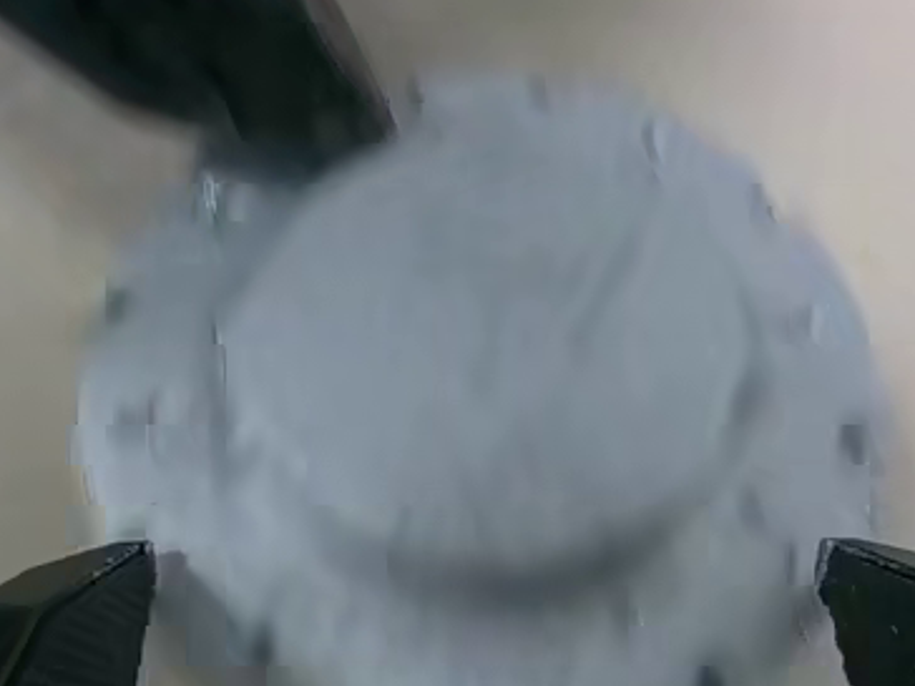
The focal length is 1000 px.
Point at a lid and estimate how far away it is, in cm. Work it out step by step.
Position in the image: (498, 365)
Edge pixels: (163, 576), (845, 285)
Span in the image = sqrt((845 - 163)^2 + (576 - 285)^2) = 741 px
Actual span ≈ 8.2 cm
Distance from the camera = focal length * actual span / span in the image = 1000 * 8.2 / 741 = 11.1 cm
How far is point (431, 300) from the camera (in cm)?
11.5
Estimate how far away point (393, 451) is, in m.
0.10
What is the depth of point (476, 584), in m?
0.10
